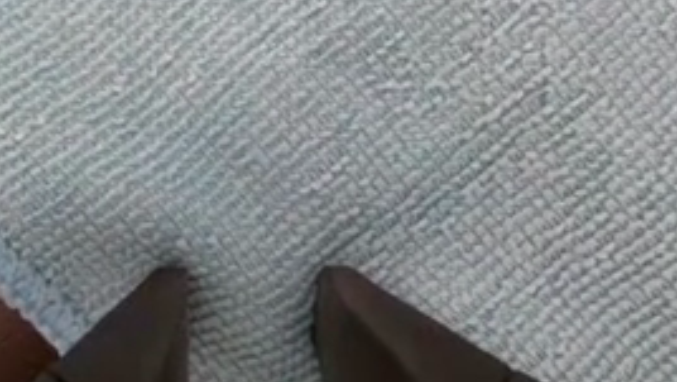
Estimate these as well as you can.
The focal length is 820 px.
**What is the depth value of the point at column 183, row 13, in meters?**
~0.110 m

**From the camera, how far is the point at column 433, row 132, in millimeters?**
~116 mm

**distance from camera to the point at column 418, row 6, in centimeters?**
~11.7 cm

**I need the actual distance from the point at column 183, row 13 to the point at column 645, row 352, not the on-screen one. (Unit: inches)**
~3.1 in

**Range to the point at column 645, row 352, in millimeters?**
~120 mm

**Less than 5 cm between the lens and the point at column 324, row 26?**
no

